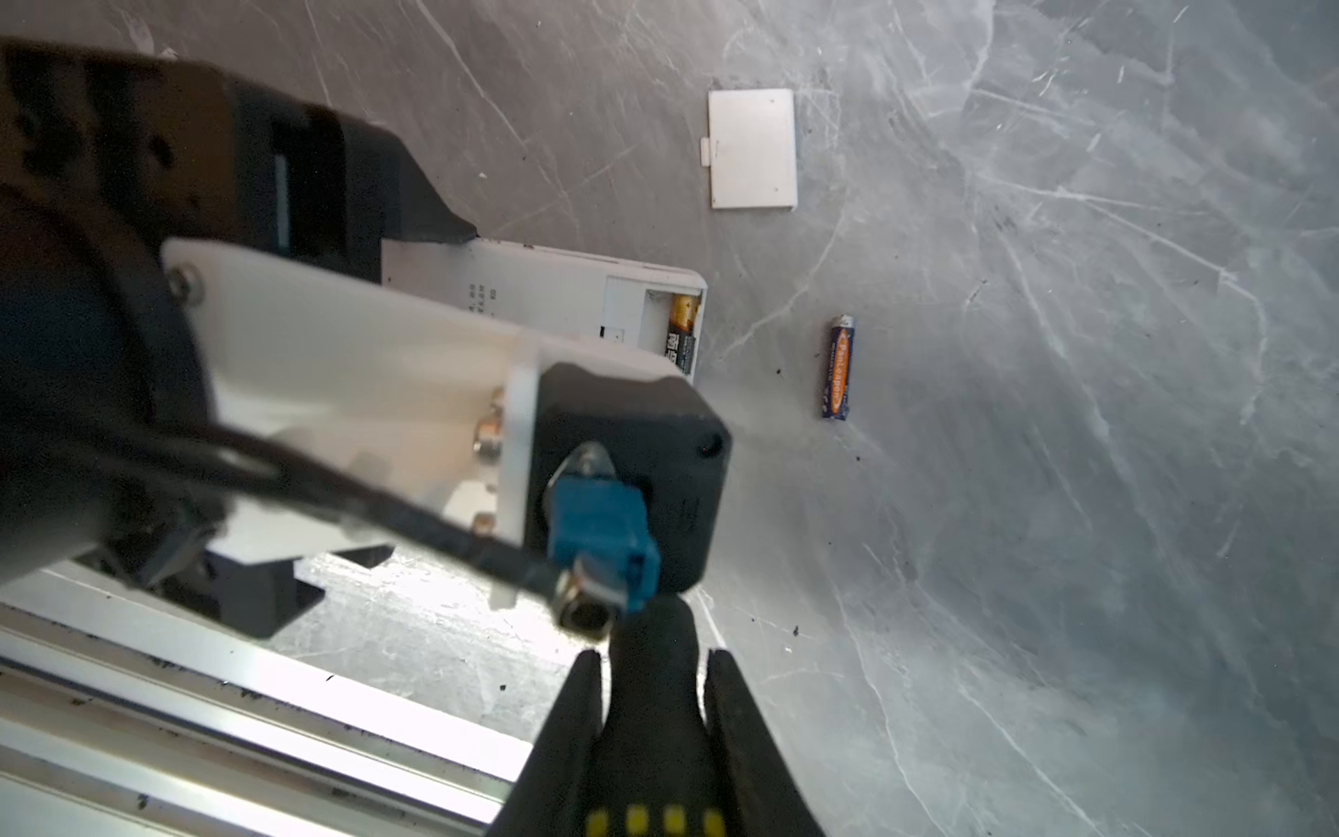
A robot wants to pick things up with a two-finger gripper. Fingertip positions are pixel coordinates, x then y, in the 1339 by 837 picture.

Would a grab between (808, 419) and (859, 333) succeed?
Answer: No

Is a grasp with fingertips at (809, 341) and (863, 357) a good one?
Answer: Yes

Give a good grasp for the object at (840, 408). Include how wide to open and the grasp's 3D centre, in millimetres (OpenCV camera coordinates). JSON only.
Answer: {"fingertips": [[801, 363], [867, 375]], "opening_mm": 30, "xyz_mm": [80, -15, 208]}

